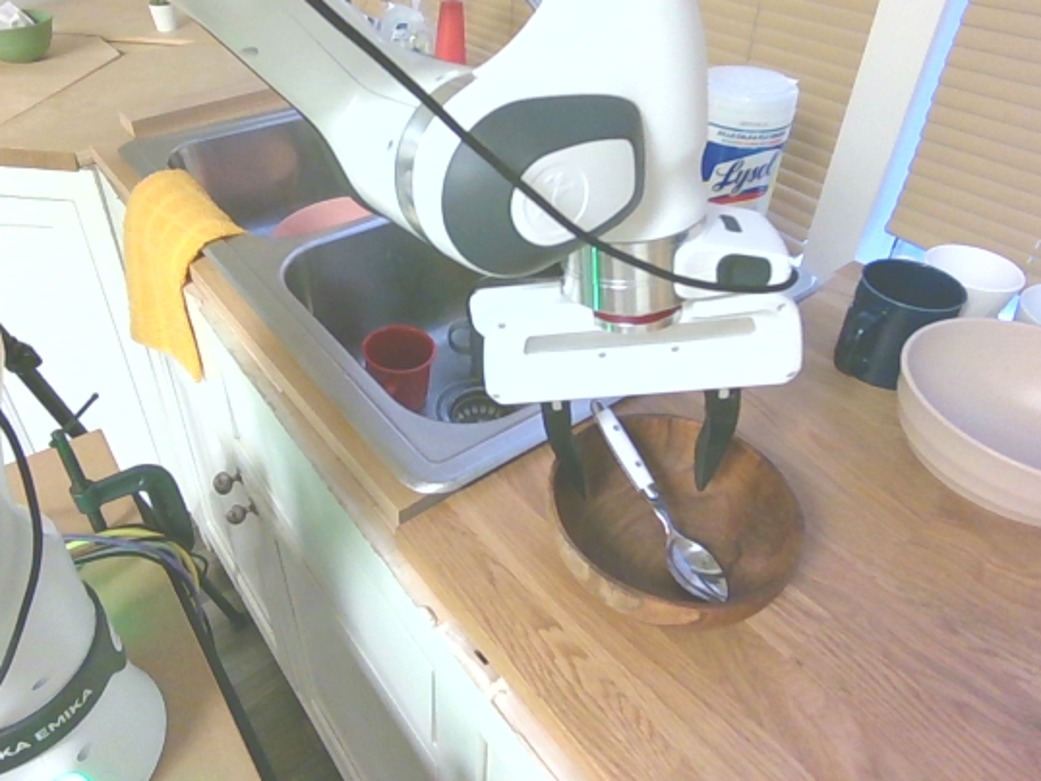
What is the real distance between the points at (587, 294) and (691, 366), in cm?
9.1
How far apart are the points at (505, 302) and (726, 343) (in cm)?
13.6
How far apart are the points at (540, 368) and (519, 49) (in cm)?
20.6
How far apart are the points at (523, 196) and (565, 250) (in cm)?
3.7
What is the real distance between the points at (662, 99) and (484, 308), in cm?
17.3
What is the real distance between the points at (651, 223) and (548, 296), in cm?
8.8
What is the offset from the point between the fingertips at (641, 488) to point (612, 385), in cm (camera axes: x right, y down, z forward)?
-3.6, -8.0, -6.6
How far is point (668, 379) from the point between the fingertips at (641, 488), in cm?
11.2
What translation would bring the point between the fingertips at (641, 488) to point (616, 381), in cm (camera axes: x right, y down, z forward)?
-3.4, -8.3, -6.8
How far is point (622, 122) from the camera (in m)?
0.352
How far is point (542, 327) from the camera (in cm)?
47.4
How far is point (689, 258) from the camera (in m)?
0.417
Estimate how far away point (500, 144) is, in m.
0.333
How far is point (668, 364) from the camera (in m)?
0.477
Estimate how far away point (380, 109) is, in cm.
40.2
